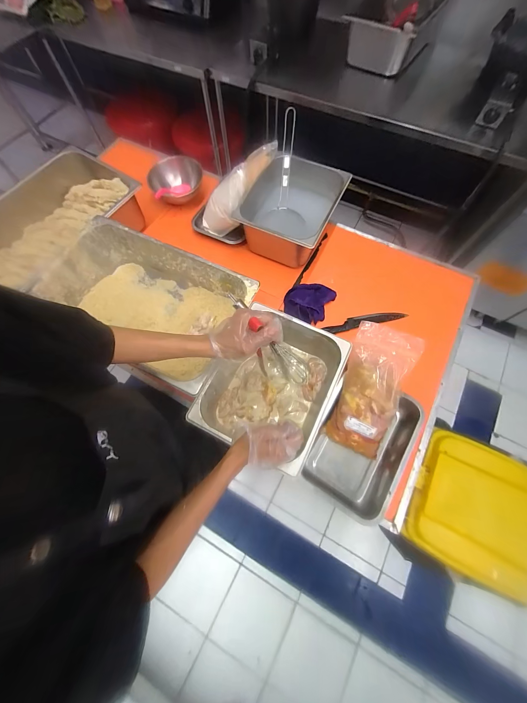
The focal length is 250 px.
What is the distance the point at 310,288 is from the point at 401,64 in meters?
1.235

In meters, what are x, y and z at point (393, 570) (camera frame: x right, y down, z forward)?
(0.596, 1.007, 1.160)

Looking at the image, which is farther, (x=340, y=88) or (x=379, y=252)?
(x=340, y=88)

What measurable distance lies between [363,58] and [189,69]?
0.818 m

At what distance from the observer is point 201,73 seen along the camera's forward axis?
1.218 metres

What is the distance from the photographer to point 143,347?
17.46 inches

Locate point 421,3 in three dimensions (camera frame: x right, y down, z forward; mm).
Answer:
(746, -1639, 1188)

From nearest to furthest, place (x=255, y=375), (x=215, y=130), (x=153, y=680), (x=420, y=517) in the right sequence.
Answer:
(x=255, y=375) < (x=420, y=517) < (x=153, y=680) < (x=215, y=130)

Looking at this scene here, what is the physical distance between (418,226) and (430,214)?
9.7 cm

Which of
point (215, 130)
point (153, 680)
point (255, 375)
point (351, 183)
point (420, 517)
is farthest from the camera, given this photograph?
point (351, 183)

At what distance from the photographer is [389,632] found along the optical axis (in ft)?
3.683

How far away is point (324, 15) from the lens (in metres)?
1.332

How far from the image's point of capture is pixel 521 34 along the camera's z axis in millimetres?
982

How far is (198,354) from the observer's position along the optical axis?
0.466 metres

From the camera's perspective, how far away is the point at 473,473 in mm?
806

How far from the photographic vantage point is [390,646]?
108.3cm

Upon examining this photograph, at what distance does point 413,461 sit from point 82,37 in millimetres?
2616

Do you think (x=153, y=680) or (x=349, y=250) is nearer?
(x=349, y=250)

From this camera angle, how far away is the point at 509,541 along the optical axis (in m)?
0.711

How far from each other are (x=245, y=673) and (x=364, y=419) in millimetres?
1439

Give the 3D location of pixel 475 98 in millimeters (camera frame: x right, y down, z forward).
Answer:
(967, -1157, 1152)

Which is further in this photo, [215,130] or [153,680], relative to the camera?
[215,130]

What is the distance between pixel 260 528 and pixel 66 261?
133.9 centimetres
